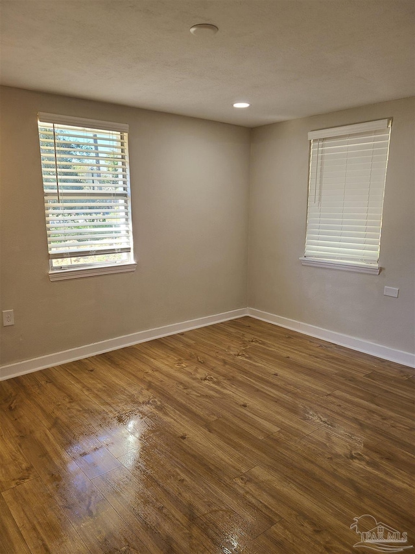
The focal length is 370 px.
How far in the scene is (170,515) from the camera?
182 centimetres

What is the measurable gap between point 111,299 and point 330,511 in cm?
271

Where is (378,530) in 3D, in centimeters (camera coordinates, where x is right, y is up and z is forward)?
(81, -121, 175)

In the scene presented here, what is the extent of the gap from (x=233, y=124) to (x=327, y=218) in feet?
5.40

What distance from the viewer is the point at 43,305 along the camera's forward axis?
3.37 m

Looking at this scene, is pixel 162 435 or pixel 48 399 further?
pixel 48 399

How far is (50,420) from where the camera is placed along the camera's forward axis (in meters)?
2.62

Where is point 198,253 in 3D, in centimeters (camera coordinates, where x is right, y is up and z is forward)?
(-11, 28, 446)

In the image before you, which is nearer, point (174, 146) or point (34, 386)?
point (34, 386)

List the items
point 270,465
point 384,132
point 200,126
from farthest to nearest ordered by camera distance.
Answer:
1. point 200,126
2. point 384,132
3. point 270,465

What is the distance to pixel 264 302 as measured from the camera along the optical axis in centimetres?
490

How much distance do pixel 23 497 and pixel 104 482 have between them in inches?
16.1

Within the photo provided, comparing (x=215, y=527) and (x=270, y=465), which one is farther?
(x=270, y=465)

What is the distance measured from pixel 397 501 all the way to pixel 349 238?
2529mm

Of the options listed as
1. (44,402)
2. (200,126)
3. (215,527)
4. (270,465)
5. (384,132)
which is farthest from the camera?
(200,126)

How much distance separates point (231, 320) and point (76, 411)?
2.57 meters

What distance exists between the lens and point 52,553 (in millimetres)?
1620

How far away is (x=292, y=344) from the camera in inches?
160

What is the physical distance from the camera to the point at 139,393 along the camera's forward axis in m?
3.01

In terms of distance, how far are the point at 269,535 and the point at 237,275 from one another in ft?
11.3

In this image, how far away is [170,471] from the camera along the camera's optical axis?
2.12 metres

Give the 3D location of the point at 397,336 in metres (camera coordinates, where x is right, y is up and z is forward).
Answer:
(1.85, -0.57, 3.58)

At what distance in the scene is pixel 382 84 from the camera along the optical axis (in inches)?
113
